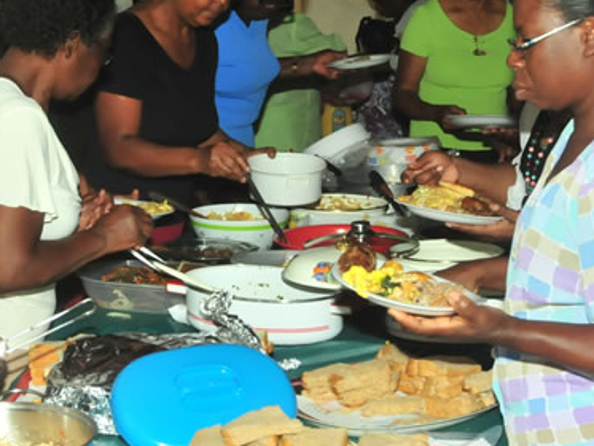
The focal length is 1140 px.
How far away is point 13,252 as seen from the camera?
2.22 metres

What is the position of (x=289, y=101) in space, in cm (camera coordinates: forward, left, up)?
(506, 4, 54)

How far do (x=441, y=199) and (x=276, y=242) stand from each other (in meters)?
0.47

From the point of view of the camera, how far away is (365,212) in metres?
3.46

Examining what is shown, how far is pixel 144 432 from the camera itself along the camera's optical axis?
1809 millimetres

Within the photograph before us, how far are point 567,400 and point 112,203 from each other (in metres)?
1.35

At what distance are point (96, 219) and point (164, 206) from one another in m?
0.43

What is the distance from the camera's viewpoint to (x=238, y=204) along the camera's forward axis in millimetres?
3225

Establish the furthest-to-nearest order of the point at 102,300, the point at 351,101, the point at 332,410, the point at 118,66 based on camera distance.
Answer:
the point at 351,101 > the point at 118,66 > the point at 102,300 > the point at 332,410

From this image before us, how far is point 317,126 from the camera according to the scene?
5463mm

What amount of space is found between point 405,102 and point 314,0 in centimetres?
565

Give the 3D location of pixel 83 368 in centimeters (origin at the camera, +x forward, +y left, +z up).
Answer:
(197, 37, -25)

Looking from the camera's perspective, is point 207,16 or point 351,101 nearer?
point 207,16

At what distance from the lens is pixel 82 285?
294 centimetres

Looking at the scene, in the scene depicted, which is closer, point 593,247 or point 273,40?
point 593,247

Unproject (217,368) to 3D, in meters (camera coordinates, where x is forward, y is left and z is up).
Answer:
(1.91, 0.13, -0.24)

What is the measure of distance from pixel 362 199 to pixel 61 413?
206cm

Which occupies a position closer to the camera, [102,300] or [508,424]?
[508,424]

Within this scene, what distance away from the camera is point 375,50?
6.31 meters

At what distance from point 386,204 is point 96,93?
949 millimetres

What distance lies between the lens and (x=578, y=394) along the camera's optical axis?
1.76 meters

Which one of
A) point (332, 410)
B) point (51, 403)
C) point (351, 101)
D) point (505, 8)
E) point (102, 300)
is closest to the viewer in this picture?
point (51, 403)

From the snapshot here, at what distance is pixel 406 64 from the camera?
4.49 meters
